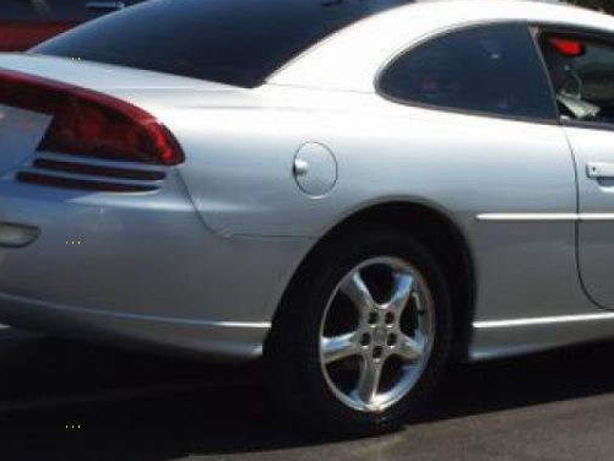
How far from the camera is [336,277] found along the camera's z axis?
5182mm

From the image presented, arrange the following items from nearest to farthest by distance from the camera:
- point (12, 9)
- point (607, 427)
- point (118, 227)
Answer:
point (118, 227), point (607, 427), point (12, 9)

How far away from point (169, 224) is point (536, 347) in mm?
1603

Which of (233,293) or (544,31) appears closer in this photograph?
(233,293)

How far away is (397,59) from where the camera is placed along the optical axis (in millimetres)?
5524

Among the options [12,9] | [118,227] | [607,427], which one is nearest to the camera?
[118,227]

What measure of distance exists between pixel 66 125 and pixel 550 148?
1.73 metres

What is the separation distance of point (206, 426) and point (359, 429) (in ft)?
1.69

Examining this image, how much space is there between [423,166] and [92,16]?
5.31 m

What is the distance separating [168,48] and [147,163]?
96 cm

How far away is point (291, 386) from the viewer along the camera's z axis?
5210mm

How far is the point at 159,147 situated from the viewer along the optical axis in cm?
485

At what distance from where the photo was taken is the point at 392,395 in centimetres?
543

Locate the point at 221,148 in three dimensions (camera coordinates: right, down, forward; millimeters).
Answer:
(-253, -241, 4916)

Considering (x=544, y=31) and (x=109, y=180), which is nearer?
(x=109, y=180)

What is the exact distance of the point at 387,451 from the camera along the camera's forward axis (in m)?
5.26

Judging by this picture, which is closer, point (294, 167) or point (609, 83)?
point (294, 167)

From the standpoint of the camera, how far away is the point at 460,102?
563cm

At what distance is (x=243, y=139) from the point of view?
16.3ft

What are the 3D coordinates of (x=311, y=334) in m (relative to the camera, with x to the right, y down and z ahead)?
(0.02, 0.32, 5.15)

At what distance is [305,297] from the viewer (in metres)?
5.13

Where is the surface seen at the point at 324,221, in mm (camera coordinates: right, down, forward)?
(53, -28, 5078)

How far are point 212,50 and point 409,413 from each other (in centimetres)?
140
